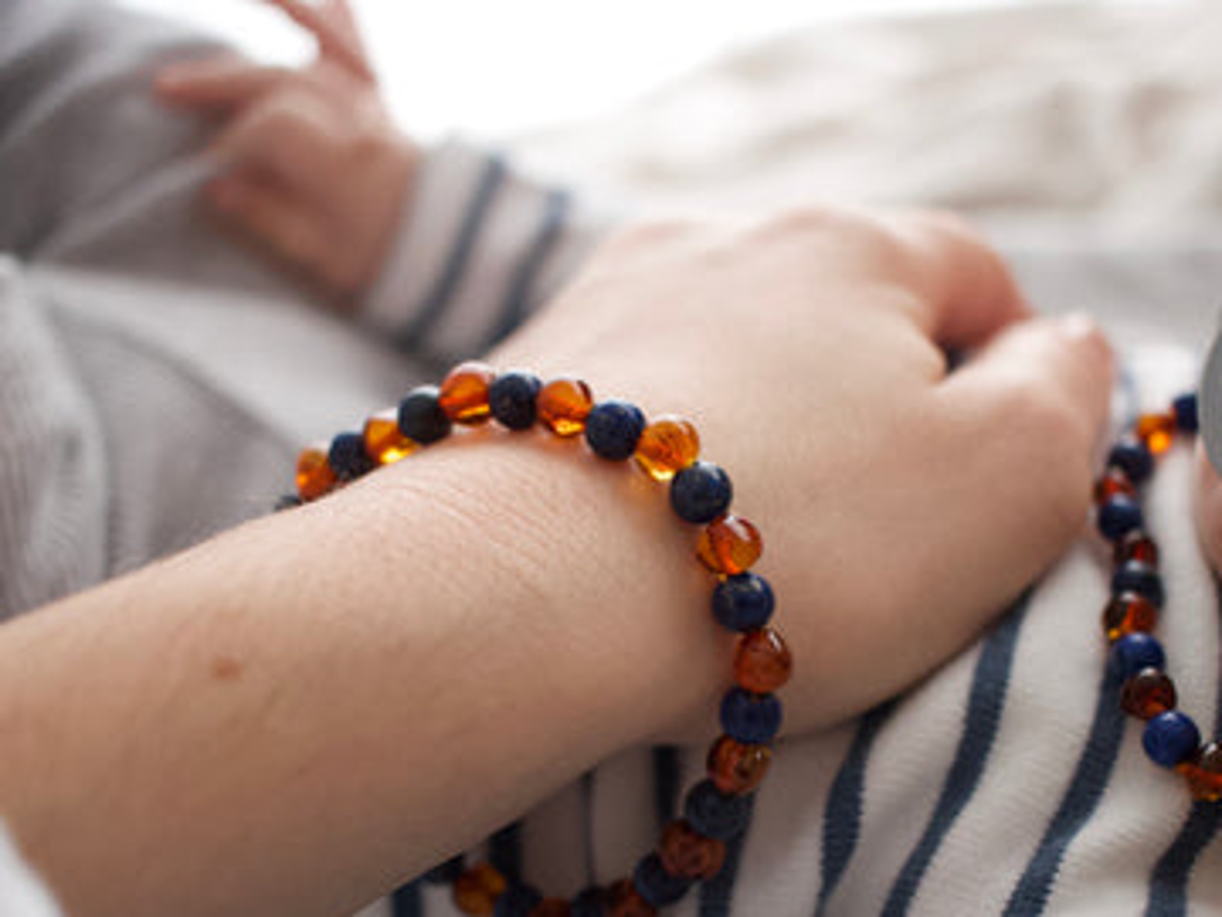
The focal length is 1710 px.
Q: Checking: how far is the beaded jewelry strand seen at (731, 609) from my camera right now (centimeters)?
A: It's 18.0 cm away.
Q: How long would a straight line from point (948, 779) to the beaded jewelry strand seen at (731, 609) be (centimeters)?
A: Just about 3.5 cm.
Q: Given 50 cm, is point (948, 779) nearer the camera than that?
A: Yes
